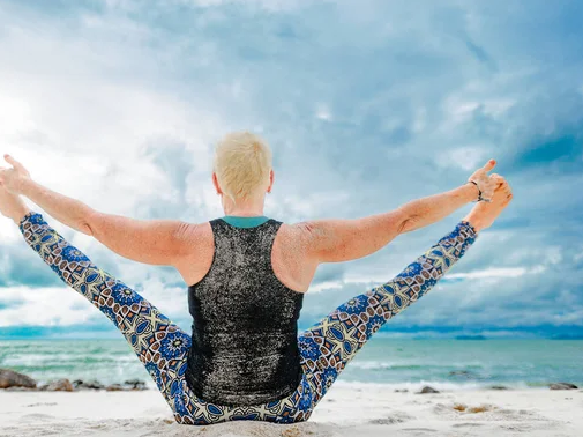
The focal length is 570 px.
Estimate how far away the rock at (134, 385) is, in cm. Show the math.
Edges: (123, 384), (146, 384)
Physical span ≈ 35.3 cm
Apparent span = 146 - 123 = 23 px
Distance = focal length · physical span / apparent span = 570 · 35.3 / 23 = 874.8 cm
